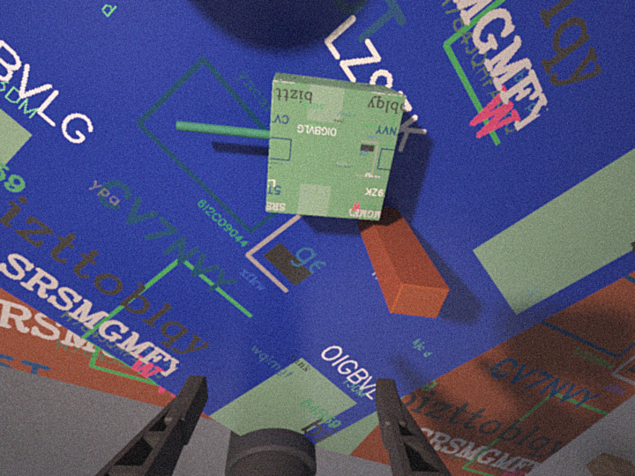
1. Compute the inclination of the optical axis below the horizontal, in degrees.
About 61 degrees.
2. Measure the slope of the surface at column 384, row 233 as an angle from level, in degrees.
About 90 degrees.
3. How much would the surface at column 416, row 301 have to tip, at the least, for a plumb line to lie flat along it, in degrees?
About 90 degrees.
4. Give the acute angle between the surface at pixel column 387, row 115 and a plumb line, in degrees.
About 90 degrees.
